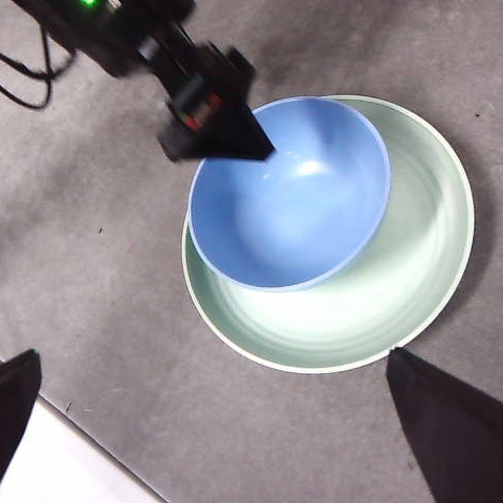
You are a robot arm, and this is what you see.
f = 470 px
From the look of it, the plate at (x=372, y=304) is 31.2 cm from the camera.
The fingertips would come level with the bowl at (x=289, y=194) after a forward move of 24.6 cm.
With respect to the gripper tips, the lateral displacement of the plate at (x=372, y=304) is 10.4 cm to the right.
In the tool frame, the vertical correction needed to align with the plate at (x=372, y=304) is 7.4 cm down.
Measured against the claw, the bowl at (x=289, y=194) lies right.
